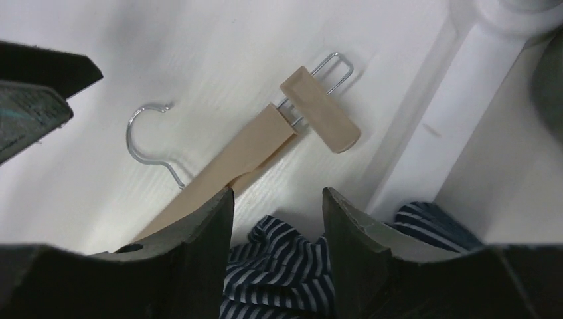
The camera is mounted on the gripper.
- Which one's further back, the spot at pixel (368, 283) or the spot at pixel (95, 238)?
- It would be the spot at pixel (95, 238).
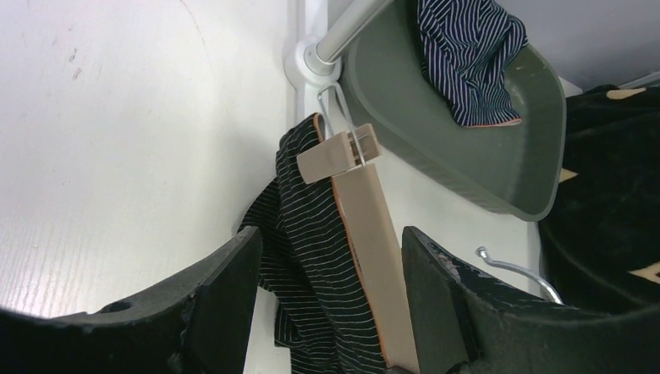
- Which one's further back, the spot at pixel (9, 294) or the spot at pixel (616, 11)?
- It would be the spot at pixel (616, 11).
